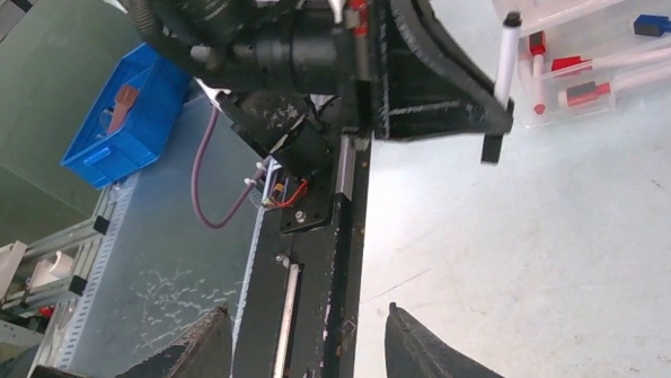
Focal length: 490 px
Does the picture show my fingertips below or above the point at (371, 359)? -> Above.
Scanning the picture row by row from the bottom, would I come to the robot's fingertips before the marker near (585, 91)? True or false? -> True.
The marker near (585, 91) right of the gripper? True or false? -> True.
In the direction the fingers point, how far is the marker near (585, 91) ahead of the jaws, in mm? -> 307 millimeters.
